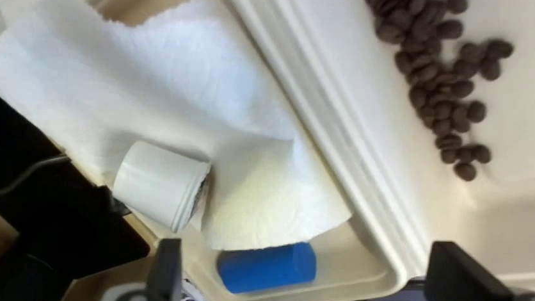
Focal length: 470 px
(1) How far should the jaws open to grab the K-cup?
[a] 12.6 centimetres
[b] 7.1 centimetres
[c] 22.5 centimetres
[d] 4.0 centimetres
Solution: d
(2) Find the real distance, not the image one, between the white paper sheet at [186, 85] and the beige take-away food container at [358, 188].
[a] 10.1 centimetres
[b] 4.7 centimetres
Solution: a
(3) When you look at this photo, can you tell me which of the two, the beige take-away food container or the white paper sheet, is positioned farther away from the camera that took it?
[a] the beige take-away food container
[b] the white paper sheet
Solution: a
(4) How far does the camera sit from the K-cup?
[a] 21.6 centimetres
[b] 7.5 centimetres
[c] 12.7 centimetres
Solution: a
